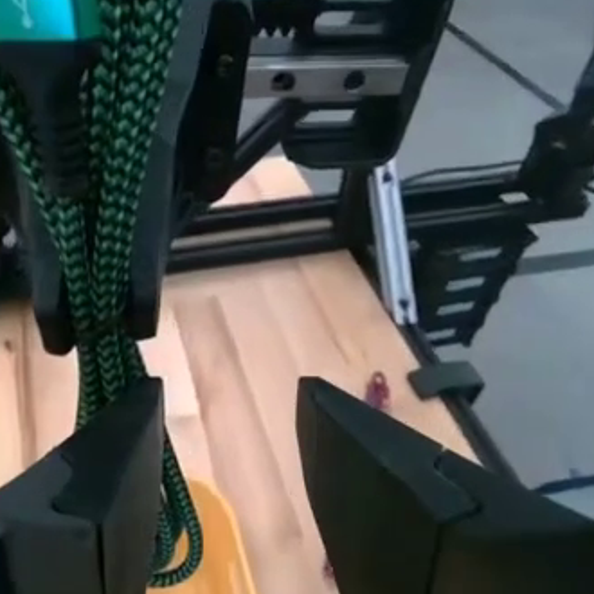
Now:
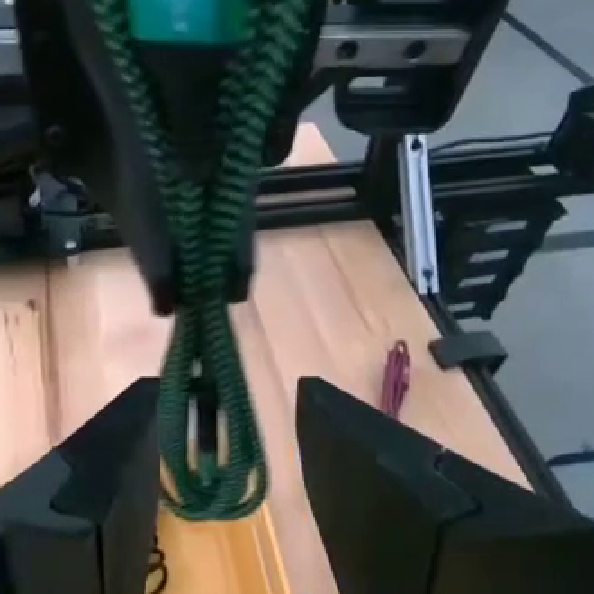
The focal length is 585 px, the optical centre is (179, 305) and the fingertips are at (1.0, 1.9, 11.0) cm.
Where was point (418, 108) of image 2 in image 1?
[365, 141]
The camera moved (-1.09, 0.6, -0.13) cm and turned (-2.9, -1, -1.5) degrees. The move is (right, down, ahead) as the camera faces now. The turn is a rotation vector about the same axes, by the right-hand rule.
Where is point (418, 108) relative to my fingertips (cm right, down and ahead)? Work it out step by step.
In image 1: (365, 141)
Lens distortion: small
With the camera's turn undone = (365, 141) rotated by (2.9, 1, 1.5) degrees = (384, 113)
Disparity in x = 384 - 418 = -34 px
Pixels from centre = 384 - 179 = 205 px
Depth = (focal length * move right - pixels from centre * move ahead) / disparity = (585 * (-1.09) - 205 * (-0.13)) / (-34) = (-637.65 - (-26.65)) / (-34) = -611 / (-34) = 18.0 cm
Right of the camera = (x - centre x) * depth / focal length = (418 - 179) * 18.0 / 585 = 7.4 cm
Down from the camera = (y - centre y) * depth / focal length = (108 - 305) * 18.0 / 585 = -6.1 cm
From the fingertips = (right, down, depth) - fingertips = (7.4, -6.1, 18.0) - (1.0, 1.9, 11.0) = (6.4, -8.0, 7.0) cm
Would the fingertips close on that exact spot? no
